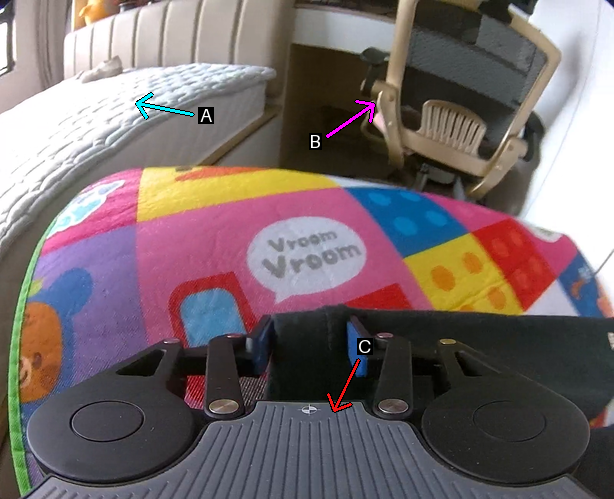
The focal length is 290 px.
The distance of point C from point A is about 708 mm.
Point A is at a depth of 505 mm.
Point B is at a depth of 747 mm.
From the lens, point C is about 61 mm away.
